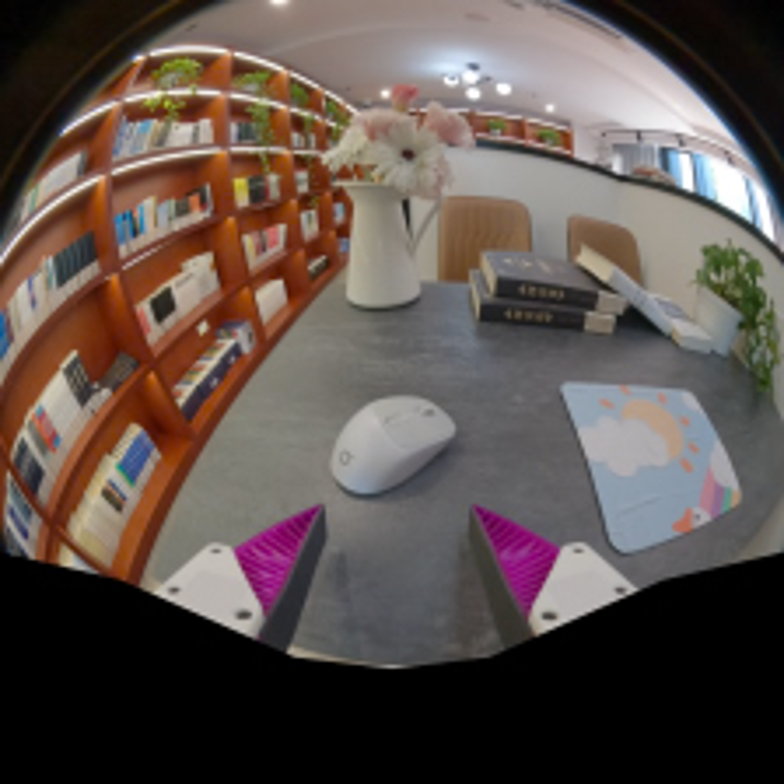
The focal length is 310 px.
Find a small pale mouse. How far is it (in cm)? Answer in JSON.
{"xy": [386, 439], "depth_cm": 22.0}
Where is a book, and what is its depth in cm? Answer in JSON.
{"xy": [509, 274], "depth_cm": 40.9}
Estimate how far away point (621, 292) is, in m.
0.379
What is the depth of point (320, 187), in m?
2.484
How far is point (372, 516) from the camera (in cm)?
21.0
